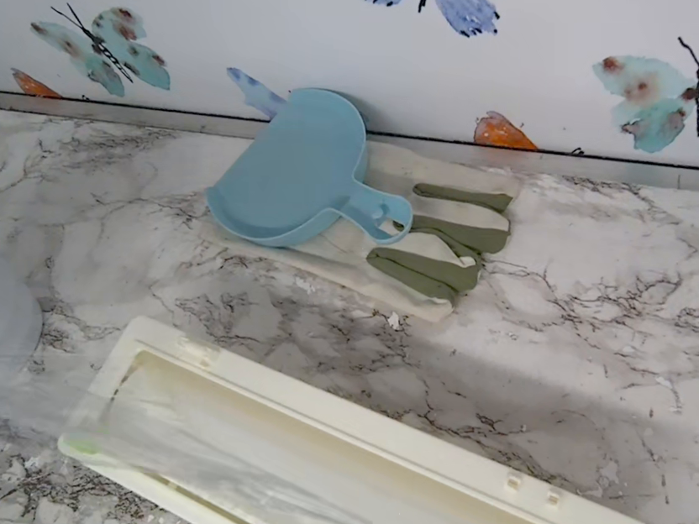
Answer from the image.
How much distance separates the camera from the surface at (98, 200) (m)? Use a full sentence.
From where the picture was taken, the surface at (98, 200) is about 0.584 metres away.

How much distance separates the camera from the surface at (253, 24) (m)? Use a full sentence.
From where the picture was taken, the surface at (253, 24) is about 0.500 metres away.

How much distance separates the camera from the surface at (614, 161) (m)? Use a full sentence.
From where the picture was taken, the surface at (614, 161) is about 0.452 metres away.

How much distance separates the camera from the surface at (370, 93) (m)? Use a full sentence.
From where the picture was taken, the surface at (370, 93) is about 0.513 metres away.

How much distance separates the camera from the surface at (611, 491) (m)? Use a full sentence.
From where the picture was taken, the surface at (611, 491) is about 0.333 metres away.

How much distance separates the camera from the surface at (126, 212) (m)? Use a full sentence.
From where the picture was taken, the surface at (126, 212) is about 0.565 metres away.

